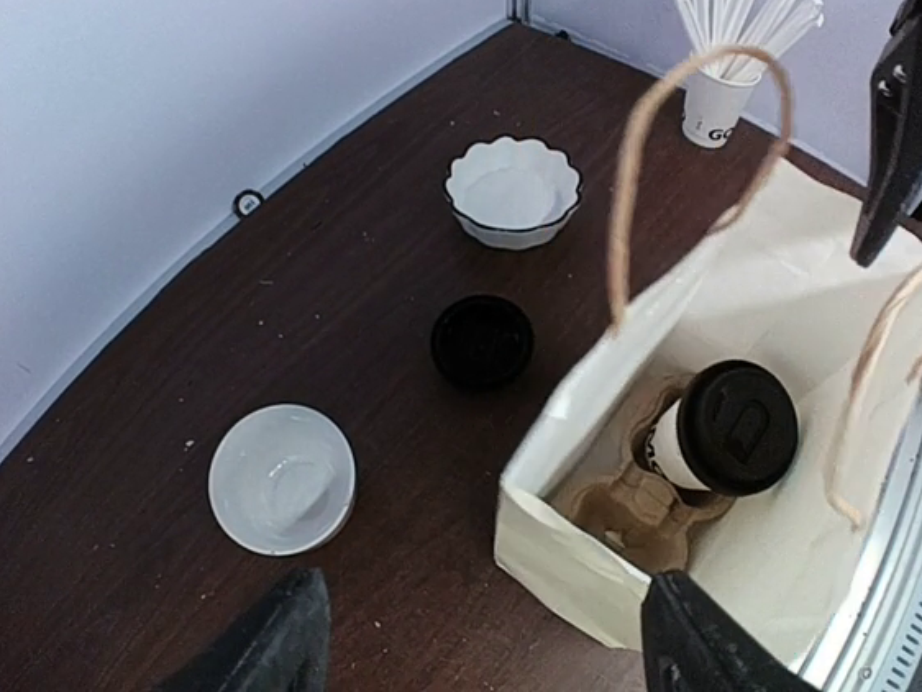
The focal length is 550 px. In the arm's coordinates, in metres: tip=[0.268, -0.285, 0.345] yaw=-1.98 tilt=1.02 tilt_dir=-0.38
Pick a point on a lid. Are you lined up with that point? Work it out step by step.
Lid: at (737, 420)
Going straight down, the gripper lands at: (500, 632)
Gap right in the picture ≈ 0.147 m
Gap up in the picture ≈ 0.114 m
Picture right, in the arm's axes = (cos(yaw), sin(yaw)) = (cos(-1.98), sin(-1.98)) = (-0.398, -0.917)
Picture up, in the arm's axes = (-sin(yaw), cos(yaw)) = (0.917, -0.398)
Move = gap right × picture right + gap up × picture up = 0.147 × (-0.398, -0.917) + 0.114 × (0.917, -0.398) = (0.046, -0.180) m
Target = tip + move = (0.268, -0.285) + (0.046, -0.180) = (0.314, -0.465) m
Length of the move = √(0.046² + (-0.180)²) = 0.186 m
Lined up (within 0.02 m)? 0.186 ≥ 0.02, so no
